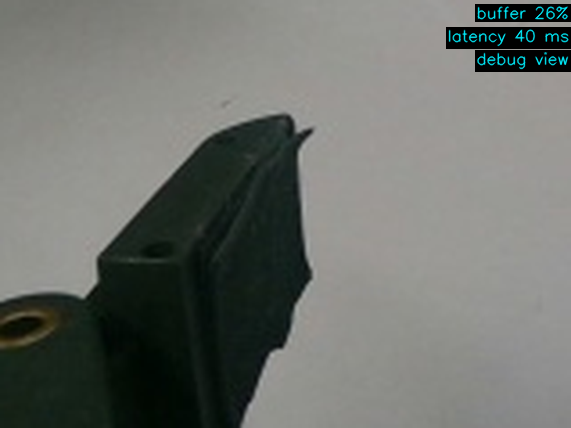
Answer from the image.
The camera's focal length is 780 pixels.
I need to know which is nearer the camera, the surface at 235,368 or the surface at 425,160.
The surface at 235,368 is closer to the camera.
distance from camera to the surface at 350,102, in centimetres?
22.7 cm.
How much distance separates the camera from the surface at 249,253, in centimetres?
That's 8.5 cm.
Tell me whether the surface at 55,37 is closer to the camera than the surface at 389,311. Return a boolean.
False
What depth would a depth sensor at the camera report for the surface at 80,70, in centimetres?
Approximately 28.0 cm.
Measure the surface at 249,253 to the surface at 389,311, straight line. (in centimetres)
9.0 cm
